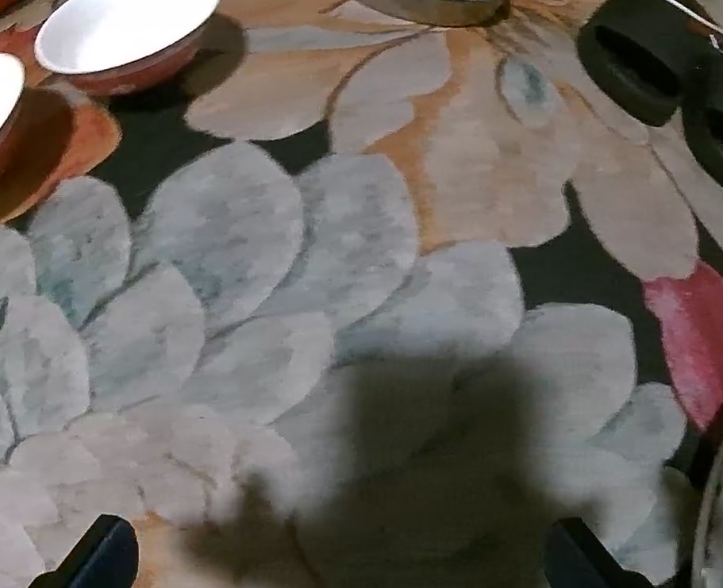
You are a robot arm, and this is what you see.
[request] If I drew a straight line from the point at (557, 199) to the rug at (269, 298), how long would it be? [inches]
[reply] Around 6.8 inches.
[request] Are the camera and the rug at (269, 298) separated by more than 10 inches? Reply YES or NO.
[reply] NO
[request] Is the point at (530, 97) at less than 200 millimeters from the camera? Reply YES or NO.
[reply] NO
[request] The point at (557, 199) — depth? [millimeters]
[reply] About 267 millimeters.
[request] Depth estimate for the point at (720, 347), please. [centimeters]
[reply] Around 25.0 centimeters.
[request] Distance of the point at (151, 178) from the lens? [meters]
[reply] Around 0.236 meters.
